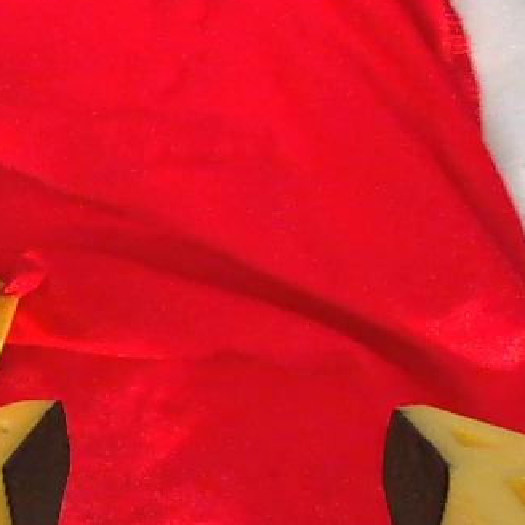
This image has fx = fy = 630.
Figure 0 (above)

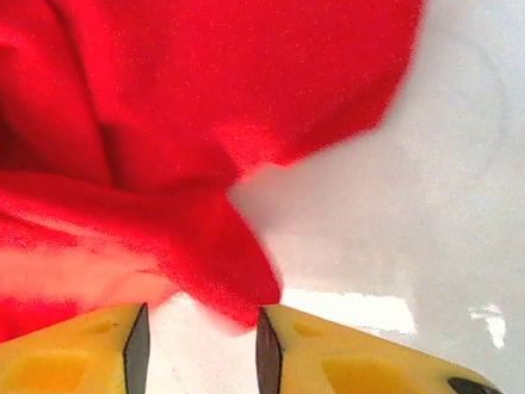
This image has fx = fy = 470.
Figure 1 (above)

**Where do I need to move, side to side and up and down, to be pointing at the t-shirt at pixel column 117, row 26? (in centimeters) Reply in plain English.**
Correction is 2.7 cm left and 4.3 cm up.

